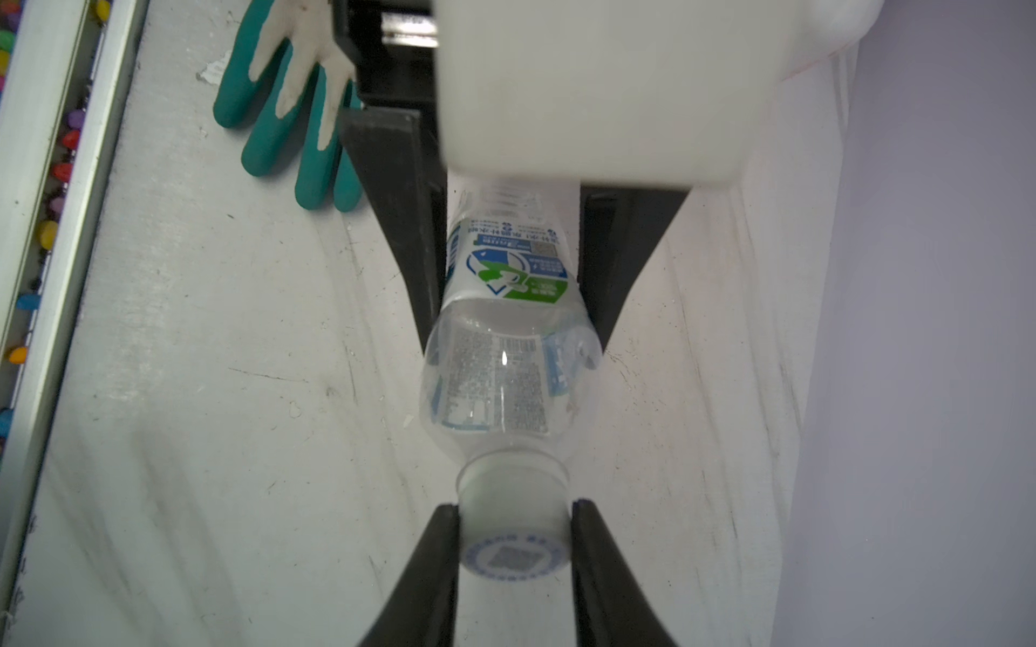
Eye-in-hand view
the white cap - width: 26 millimeters
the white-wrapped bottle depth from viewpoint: 107 millimeters
